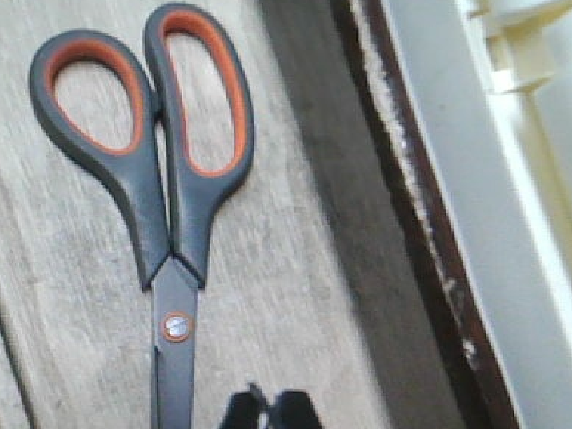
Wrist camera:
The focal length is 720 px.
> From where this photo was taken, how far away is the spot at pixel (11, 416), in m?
roughly 0.19 metres
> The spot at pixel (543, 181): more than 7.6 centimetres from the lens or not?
yes
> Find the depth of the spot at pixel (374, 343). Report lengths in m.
roughly 0.27 metres
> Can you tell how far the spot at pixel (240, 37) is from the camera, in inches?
roughly 11 inches
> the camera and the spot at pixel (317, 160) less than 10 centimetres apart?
no
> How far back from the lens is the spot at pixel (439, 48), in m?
roughly 0.18 metres
